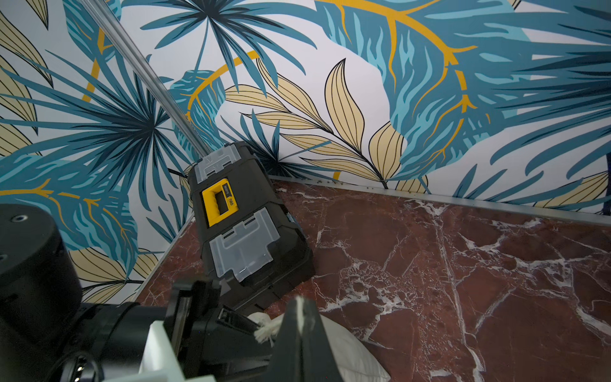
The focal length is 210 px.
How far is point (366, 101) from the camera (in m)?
0.473
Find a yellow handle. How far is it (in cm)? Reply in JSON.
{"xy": [221, 186], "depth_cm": 53.9}
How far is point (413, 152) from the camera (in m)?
0.524
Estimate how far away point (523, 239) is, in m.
0.456
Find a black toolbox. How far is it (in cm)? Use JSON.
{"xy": [255, 250], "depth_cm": 39.9}
